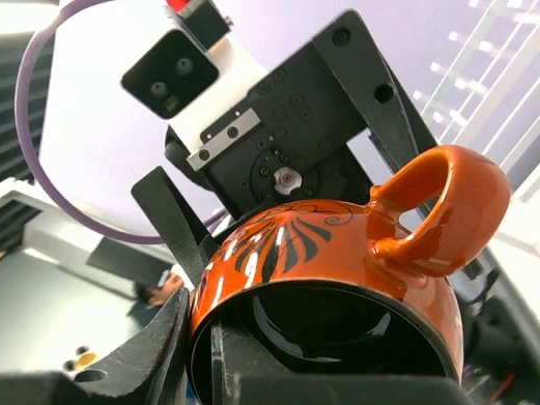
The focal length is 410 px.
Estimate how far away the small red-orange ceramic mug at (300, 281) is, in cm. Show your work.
Actual size ≈ 7.1 cm
Edge pixels: (196, 294), (471, 260)
Size in the image = sqrt((471 - 196)^2 + (294 - 260)^2) = 277 px
Distance from the camera = focal length * actual size / size in the image = 410 * 7.1 / 277 = 10.5 cm
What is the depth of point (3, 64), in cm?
241.1
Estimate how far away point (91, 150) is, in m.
0.836
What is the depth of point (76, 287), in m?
3.308
